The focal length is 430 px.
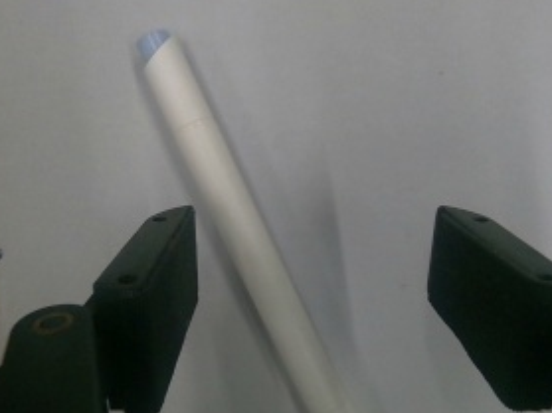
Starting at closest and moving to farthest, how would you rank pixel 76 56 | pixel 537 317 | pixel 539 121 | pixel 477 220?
pixel 537 317
pixel 477 220
pixel 76 56
pixel 539 121

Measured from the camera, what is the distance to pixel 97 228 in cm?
12.8

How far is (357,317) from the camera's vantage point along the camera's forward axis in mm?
139

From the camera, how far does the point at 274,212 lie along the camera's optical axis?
0.135 metres

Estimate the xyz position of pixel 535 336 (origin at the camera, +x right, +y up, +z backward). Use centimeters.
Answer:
(4.2, -2.1, -7.0)

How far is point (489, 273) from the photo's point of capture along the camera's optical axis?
7.9cm

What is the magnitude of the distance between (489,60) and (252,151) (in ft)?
0.281

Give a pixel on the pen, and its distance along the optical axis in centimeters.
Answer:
[244,230], 12.7 centimeters

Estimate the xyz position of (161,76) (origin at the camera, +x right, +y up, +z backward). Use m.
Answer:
(-0.034, 0.038, -0.126)

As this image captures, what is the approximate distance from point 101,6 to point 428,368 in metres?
0.154

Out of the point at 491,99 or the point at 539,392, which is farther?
the point at 491,99

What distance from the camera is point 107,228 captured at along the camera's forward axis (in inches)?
5.05

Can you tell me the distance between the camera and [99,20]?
4.99 inches

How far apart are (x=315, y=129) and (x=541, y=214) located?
83mm

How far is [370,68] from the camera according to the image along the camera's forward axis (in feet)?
0.456

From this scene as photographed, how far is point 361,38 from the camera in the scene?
138mm

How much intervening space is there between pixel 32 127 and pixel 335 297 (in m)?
0.106

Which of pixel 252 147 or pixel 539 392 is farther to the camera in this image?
pixel 252 147
